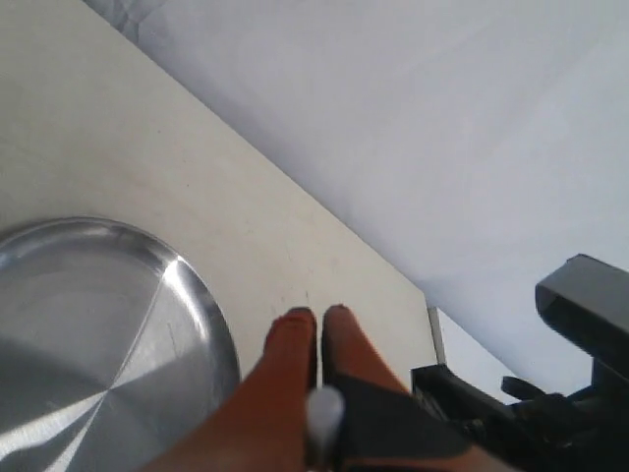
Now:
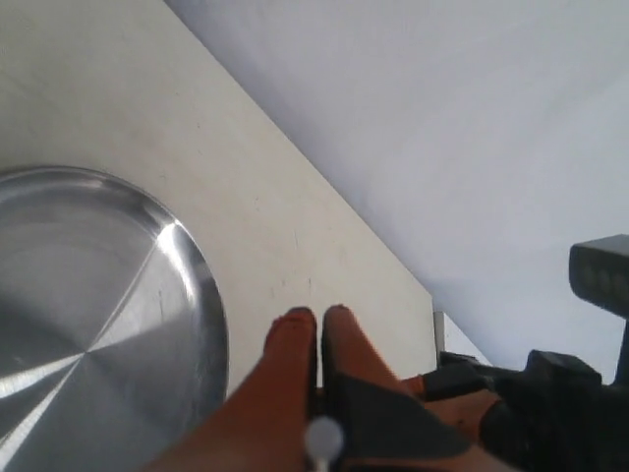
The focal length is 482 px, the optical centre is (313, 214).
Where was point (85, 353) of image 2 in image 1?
[109, 390]
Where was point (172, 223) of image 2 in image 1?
[174, 259]
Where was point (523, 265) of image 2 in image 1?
[506, 254]
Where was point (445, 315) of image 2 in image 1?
[439, 310]
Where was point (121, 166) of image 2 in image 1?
[119, 210]
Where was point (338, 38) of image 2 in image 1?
[306, 64]
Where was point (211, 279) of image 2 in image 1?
[215, 306]
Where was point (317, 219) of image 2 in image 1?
[307, 235]
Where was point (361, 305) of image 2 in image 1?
[358, 311]
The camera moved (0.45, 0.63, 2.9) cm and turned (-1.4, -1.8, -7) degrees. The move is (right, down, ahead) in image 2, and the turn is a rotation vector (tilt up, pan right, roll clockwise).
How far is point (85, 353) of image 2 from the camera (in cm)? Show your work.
Same point in image 1: (109, 390)
Lens distortion: small
Without the rotation = (109, 390) rotated by (1.4, 1.8, 7) degrees = (109, 350)
Disparity in x = 109 - 85 = 24 px
Pixels from centre = 109 - 313 = -204 px
Depth = (focal length · move right - pixels from centre · move ahead) / disparity = (482 · 0.45 - (-204) · 2.9) / 24 = (216.9 - (-591.6)) / 24 = 808.5 / 24 = 33.7 cm
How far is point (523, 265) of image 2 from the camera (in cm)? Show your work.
Same point in image 1: (506, 254)
Lens distortion: small
Without the rotation = (506, 254) rotated by (1.4, 1.8, 7) degrees = (518, 267)
Disparity in x = 518 - 523 = -5 px, too small to triangulate
Depth ≈ 87.2 cm
